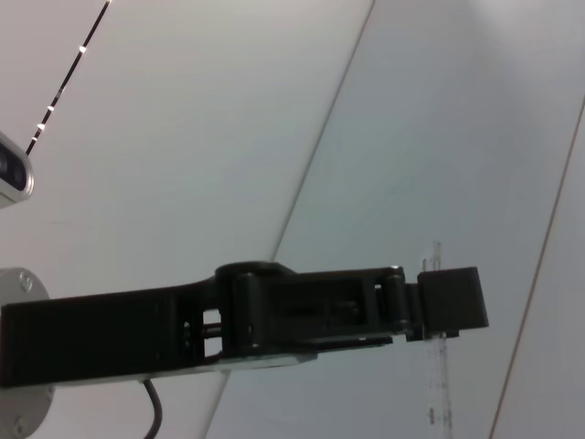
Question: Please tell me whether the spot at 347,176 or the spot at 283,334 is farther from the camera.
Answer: The spot at 347,176.

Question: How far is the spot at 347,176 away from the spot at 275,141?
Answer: About 13.0 centimeters.

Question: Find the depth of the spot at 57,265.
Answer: About 68.5 centimeters.

